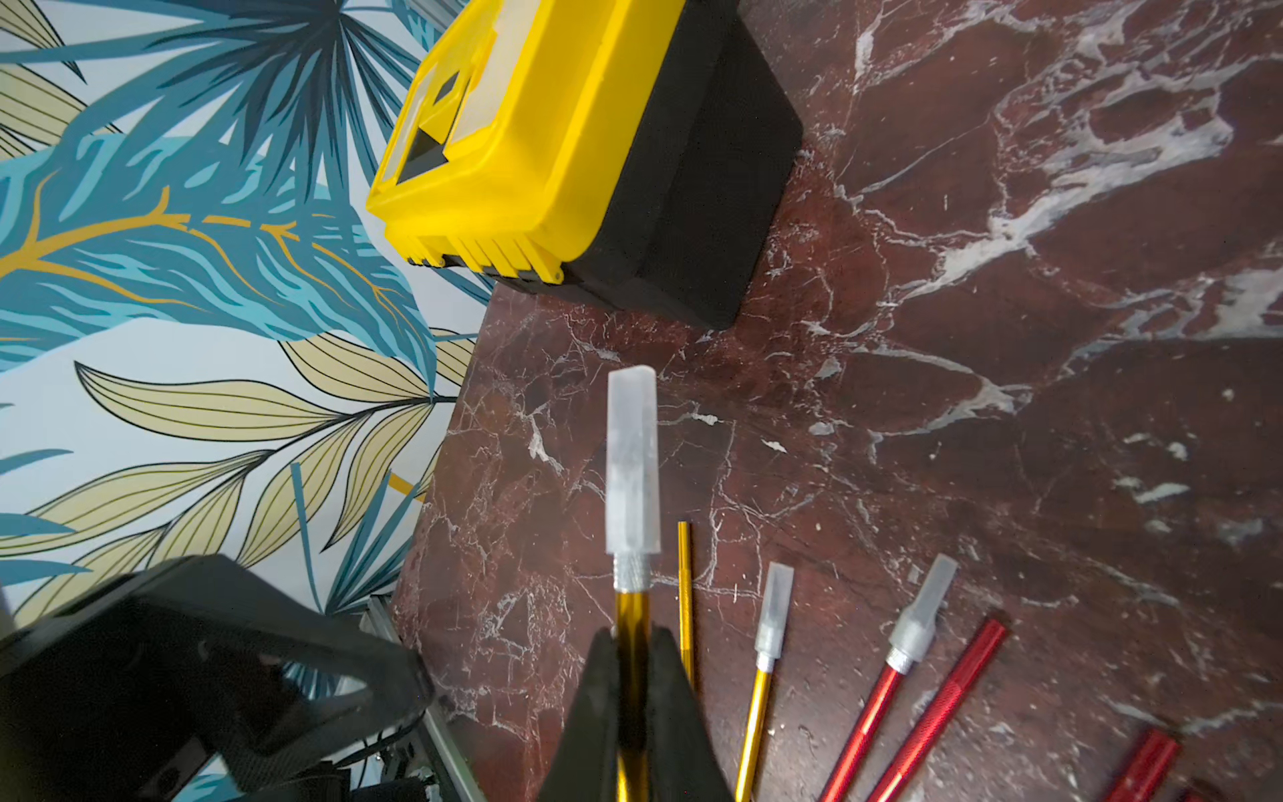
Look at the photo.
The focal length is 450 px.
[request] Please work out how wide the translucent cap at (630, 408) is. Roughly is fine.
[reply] about 0.01 m
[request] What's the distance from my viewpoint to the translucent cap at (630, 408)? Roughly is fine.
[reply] about 0.10 m
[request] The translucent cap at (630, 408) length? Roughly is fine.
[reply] about 0.04 m
